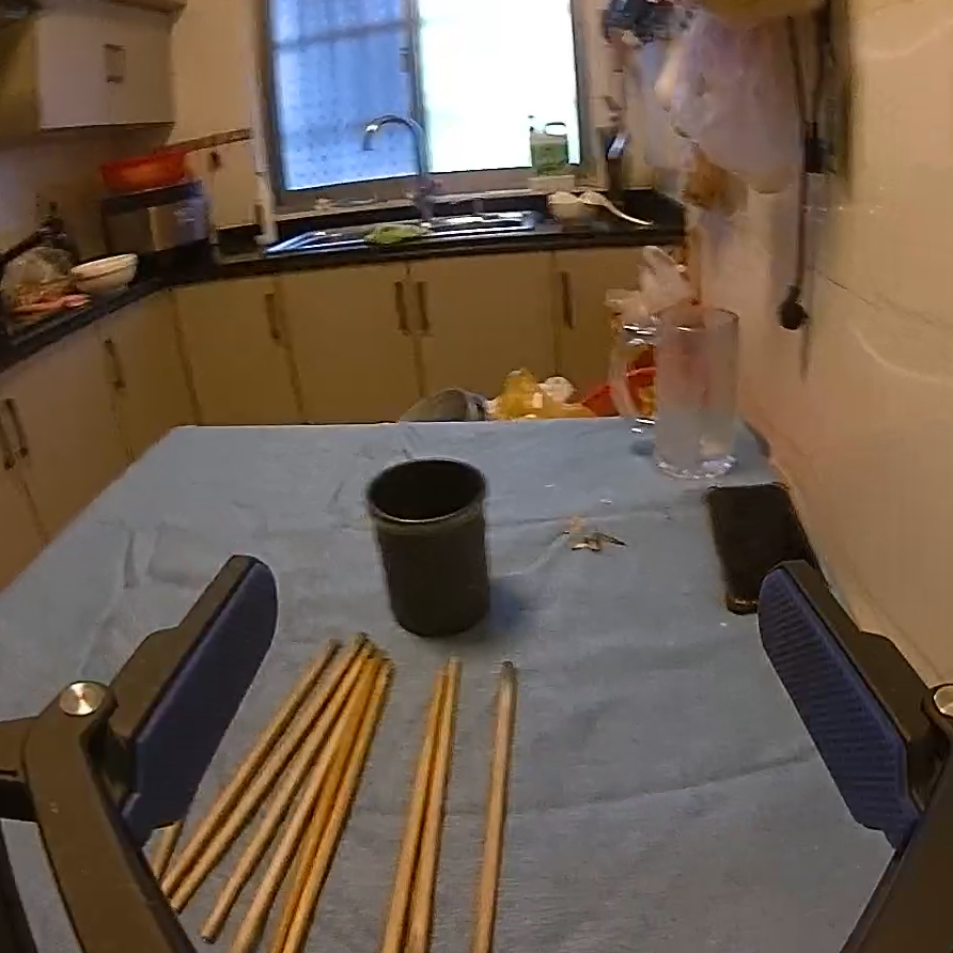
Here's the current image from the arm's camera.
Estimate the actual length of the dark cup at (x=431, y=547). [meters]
0.13 meters
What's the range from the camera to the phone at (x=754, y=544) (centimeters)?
48 centimeters
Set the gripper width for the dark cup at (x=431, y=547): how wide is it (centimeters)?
7 centimeters
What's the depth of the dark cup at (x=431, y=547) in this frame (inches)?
16 inches
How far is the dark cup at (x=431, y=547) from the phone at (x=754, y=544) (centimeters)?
26 centimeters
